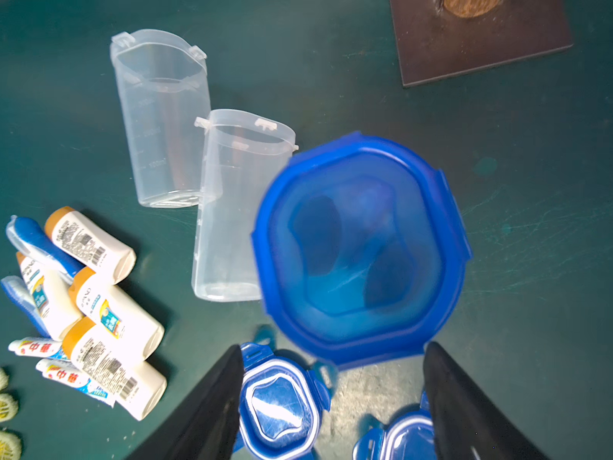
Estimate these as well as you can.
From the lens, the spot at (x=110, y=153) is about 34.6 centimeters away.
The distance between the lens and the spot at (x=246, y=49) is 29.8 centimeters.
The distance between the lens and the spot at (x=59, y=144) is 37.3 centimeters.
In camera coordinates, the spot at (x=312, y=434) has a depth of 24.2 centimeters.
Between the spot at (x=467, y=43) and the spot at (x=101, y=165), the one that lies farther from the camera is the spot at (x=101, y=165).
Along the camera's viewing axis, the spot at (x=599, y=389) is 18.7 centimeters out.
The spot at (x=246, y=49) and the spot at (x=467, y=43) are 23.7 centimeters apart.
